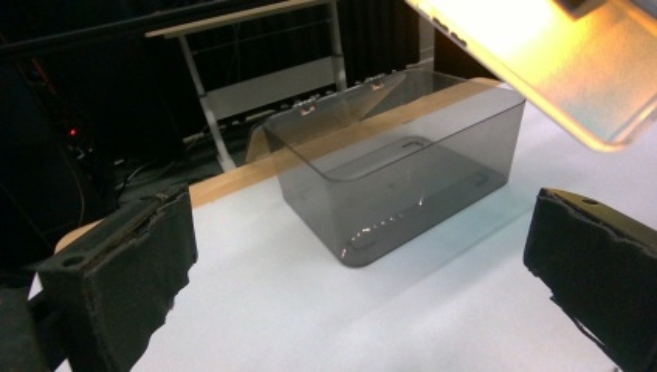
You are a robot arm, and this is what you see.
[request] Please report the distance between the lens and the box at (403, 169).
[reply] 10.9 inches
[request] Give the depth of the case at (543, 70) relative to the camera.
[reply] 6.8 inches
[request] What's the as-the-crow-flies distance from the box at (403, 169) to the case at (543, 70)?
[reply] 4.9 inches
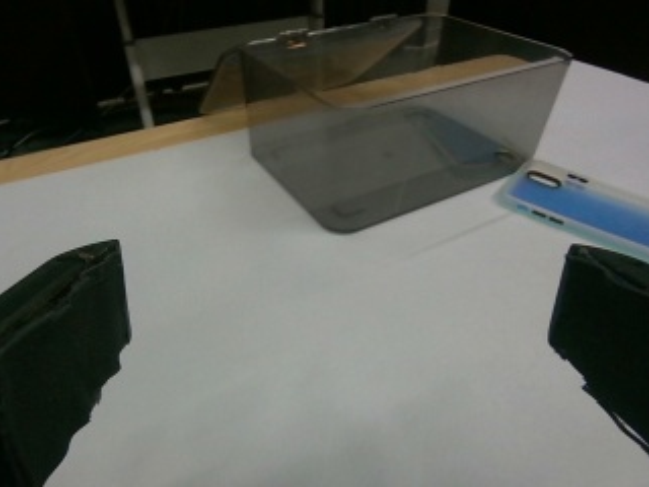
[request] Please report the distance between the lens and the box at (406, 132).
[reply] 11.9 inches
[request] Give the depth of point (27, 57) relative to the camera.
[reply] 57.2 inches
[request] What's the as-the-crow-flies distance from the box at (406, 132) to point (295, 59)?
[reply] 6.6 inches
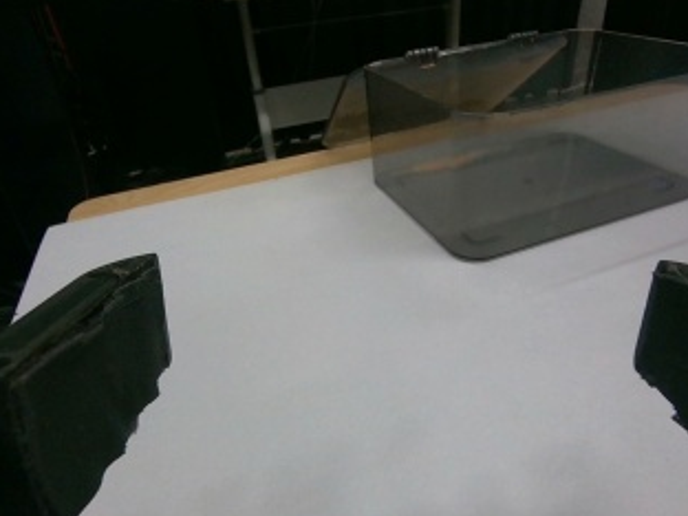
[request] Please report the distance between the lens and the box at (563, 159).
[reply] 11.4 inches
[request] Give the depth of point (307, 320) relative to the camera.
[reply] 11.1 inches
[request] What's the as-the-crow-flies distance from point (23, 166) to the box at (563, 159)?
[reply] 60.1 inches
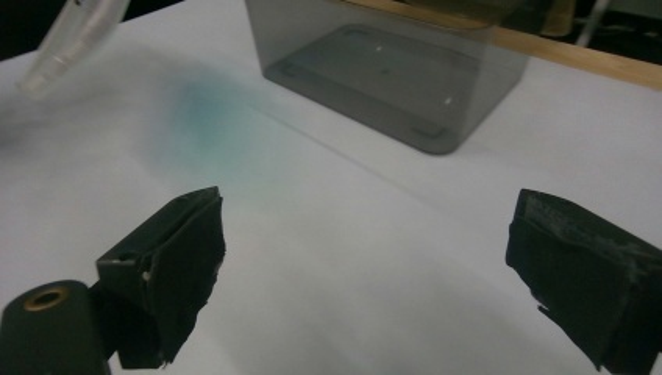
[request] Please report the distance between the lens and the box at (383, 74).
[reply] 9.7 inches
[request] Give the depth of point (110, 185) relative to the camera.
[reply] 10.5 inches
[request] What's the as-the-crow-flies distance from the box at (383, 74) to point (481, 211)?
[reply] 4.7 inches
